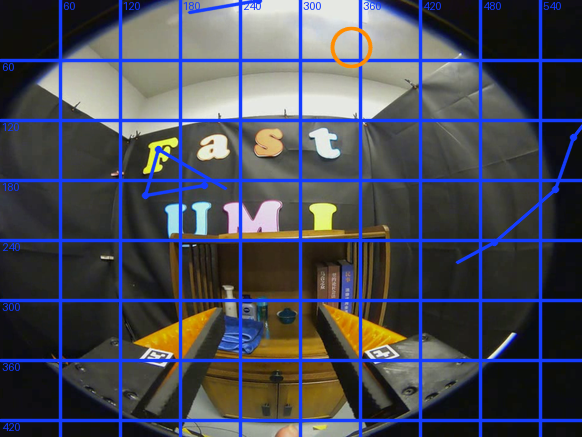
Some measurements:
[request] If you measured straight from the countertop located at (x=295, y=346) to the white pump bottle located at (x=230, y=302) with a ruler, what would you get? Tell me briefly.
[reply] approx 11.5 inches
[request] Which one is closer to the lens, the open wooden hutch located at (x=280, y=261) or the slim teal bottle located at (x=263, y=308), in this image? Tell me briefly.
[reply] Should be the slim teal bottle.
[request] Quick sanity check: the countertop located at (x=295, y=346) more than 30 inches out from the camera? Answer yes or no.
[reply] No.
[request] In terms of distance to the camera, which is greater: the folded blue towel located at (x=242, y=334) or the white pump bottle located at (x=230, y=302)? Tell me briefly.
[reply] the white pump bottle
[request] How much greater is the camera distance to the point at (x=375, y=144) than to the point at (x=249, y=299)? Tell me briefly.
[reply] Roughly 24.4 inches.
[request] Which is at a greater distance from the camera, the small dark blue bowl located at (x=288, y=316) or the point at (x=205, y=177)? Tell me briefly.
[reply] The point at (x=205, y=177) is further.
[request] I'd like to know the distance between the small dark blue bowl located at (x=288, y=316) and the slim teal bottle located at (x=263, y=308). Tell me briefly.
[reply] 3.9 inches
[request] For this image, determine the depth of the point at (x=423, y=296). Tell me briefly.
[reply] Maybe 30.2 inches.
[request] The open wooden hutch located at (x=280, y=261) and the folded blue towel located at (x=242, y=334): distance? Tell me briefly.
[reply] approx 14.8 inches
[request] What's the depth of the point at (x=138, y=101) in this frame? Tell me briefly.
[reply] Close to 50.1 inches.
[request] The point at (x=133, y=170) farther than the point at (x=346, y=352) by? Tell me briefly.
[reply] The gap is 40.1 inches.
